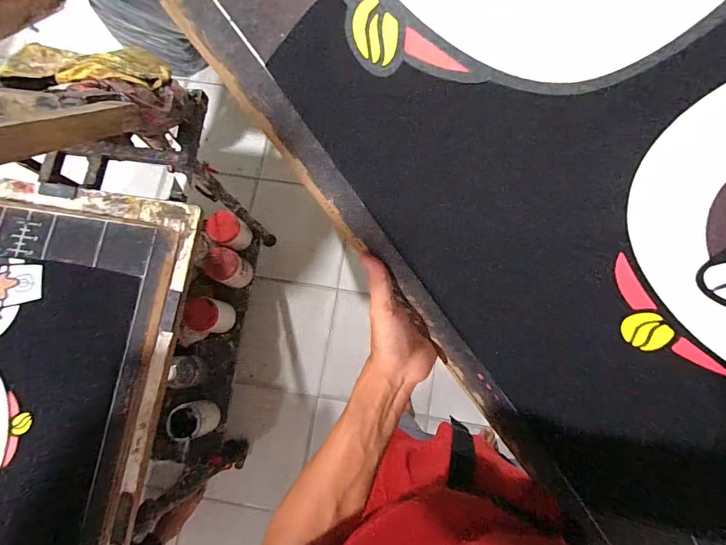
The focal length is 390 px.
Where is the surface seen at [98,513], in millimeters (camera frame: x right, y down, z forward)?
(-474, 432, 694)

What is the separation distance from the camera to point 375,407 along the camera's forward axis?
385 mm

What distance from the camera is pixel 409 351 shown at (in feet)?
1.25

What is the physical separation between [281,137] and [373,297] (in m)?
0.16

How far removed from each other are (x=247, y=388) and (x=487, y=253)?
1234 millimetres

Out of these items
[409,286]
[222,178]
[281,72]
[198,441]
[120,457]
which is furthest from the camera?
[222,178]

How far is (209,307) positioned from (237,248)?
0.783ft

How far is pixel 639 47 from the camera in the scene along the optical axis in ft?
0.61

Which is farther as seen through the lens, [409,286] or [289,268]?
[289,268]

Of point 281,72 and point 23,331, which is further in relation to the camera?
point 23,331

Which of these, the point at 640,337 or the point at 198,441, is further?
the point at 198,441

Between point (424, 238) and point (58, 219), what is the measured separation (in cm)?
78.0

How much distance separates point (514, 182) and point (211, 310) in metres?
1.09

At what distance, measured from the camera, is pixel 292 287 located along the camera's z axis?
57.97 inches

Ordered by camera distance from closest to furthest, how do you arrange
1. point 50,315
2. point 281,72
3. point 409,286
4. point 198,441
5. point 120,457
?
1. point 281,72
2. point 409,286
3. point 120,457
4. point 50,315
5. point 198,441

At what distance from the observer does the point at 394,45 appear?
0.23 m

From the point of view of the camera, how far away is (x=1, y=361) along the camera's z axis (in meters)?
0.72

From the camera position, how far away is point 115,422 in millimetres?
705

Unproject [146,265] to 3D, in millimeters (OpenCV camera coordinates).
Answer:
(-421, -14, 750)

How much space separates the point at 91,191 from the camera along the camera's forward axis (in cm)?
78.5

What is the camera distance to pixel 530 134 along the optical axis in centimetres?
24.2

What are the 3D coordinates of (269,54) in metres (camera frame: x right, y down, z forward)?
(-0.067, -0.157, 0.278)

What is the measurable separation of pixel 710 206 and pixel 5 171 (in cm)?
116.6
